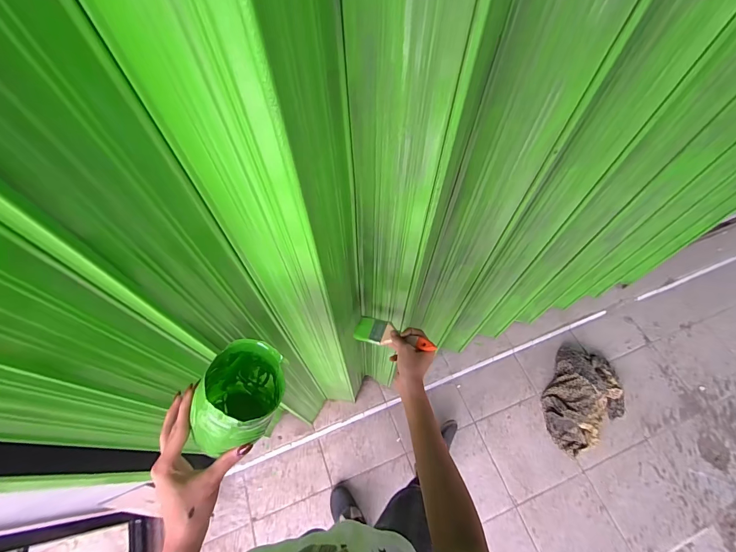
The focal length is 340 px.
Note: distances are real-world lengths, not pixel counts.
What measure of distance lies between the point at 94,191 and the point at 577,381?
1.493m

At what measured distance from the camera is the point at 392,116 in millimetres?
333

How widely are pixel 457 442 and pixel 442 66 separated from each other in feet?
4.208

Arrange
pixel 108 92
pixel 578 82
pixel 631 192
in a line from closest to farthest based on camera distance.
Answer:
pixel 108 92
pixel 578 82
pixel 631 192

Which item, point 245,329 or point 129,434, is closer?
point 245,329

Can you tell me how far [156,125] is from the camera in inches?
10.70

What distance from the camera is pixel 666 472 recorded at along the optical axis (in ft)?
3.911

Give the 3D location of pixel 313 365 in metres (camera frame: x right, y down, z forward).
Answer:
(-0.138, 0.226, 0.854)

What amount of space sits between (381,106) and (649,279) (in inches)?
65.61

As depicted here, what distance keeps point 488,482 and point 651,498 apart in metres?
0.552

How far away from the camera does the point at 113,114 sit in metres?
0.244

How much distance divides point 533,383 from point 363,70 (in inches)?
54.19

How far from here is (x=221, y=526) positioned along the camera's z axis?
1112 millimetres

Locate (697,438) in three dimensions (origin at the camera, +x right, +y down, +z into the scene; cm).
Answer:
(120.1, 59.1, 123.3)

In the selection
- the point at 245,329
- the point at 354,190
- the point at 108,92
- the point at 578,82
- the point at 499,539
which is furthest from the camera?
the point at 499,539

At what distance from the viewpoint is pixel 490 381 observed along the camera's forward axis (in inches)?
53.07

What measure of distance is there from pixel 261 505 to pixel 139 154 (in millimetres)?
1254

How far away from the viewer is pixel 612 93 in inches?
17.37

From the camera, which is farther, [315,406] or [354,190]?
[315,406]

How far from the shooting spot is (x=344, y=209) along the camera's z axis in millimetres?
442

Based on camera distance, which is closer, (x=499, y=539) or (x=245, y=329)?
(x=245, y=329)

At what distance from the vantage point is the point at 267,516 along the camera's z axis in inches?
44.73

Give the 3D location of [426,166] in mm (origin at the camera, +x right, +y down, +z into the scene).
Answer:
(63, -117, 363)
